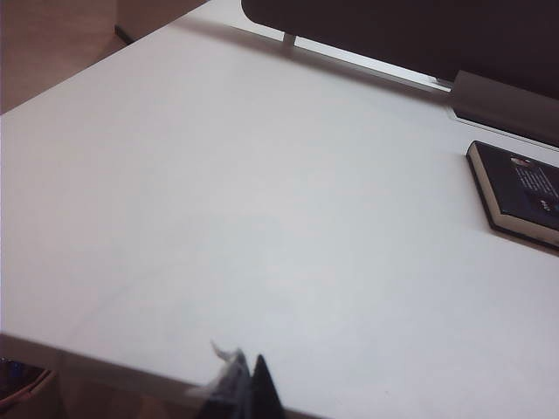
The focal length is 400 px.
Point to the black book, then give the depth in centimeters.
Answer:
(520, 193), 44.3 centimeters

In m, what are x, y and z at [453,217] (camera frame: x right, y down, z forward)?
(0.173, 0.008, 0.412)

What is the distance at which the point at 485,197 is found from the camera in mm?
451

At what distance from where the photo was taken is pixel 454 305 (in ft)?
1.01

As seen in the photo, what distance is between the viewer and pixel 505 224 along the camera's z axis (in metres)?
0.41

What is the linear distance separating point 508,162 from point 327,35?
1.342ft

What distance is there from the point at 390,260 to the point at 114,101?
33.2cm

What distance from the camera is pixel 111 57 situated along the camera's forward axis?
0.52 meters

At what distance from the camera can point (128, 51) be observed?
0.55 meters

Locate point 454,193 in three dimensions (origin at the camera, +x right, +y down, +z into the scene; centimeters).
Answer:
(19.2, -2.0, 45.5)

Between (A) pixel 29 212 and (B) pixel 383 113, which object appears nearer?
(A) pixel 29 212

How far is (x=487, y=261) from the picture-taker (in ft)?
1.20

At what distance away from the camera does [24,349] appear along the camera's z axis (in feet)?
0.69

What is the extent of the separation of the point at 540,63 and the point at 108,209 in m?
0.76

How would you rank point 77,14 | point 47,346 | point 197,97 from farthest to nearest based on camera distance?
point 77,14 → point 197,97 → point 47,346

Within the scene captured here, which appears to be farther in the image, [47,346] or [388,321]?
[388,321]

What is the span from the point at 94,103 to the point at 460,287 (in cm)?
39.6

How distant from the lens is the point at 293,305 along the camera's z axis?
269 mm
